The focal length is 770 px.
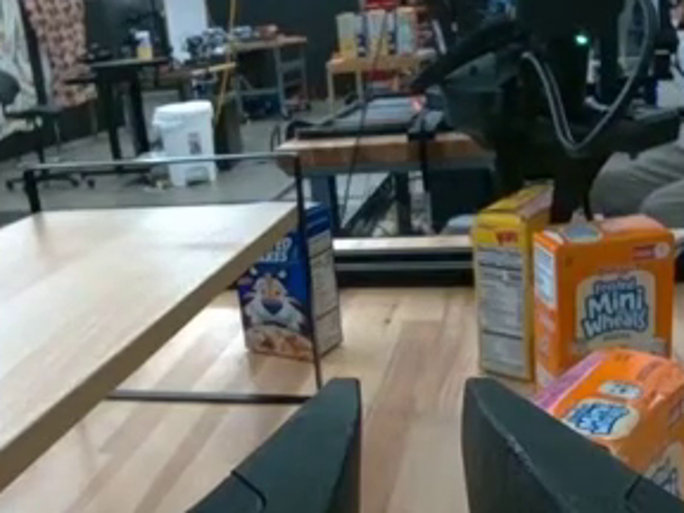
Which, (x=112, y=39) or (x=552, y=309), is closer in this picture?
(x=552, y=309)

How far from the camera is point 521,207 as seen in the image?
514mm

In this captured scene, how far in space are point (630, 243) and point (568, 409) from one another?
8.64 inches

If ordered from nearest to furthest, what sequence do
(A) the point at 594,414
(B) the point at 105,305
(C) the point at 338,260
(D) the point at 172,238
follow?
(A) the point at 594,414 → (B) the point at 105,305 → (D) the point at 172,238 → (C) the point at 338,260

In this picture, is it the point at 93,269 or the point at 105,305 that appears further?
the point at 93,269

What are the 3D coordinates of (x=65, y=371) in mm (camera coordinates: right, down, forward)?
(-98, 41, 274)

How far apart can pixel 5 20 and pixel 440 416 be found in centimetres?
339.1

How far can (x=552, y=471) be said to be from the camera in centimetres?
7.6

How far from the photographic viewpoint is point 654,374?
0.911 ft

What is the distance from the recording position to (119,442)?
0.524 metres

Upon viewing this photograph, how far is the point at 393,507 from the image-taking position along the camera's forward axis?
1.385 ft

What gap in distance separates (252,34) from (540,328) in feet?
13.639

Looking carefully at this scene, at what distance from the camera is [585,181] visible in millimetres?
508

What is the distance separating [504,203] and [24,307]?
0.317 metres

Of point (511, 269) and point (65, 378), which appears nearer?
point (65, 378)

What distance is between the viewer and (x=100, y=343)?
0.297 meters

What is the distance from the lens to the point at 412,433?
19.65 inches

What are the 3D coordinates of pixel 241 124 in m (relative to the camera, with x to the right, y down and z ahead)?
(-0.583, -0.760, 4.505)

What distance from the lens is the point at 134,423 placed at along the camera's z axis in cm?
54.9

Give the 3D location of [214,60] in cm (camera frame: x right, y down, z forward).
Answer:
(-72.1, -111.1, 442.7)

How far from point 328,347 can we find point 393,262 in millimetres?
211

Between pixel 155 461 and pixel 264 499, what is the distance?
45.3 cm

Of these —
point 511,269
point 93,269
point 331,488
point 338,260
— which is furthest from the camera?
point 338,260
